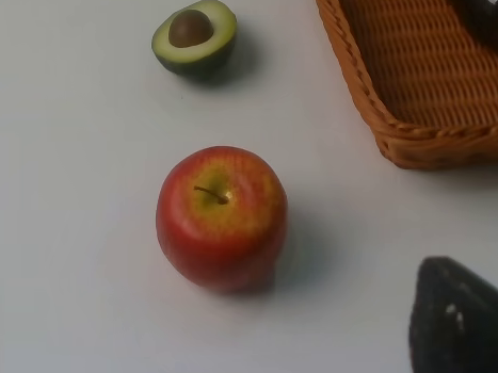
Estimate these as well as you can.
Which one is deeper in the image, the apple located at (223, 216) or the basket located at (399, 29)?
The basket

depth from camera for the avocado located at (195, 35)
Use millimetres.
478 millimetres

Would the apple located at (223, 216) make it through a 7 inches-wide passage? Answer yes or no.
Yes

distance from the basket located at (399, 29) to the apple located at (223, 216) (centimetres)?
25.9 centimetres

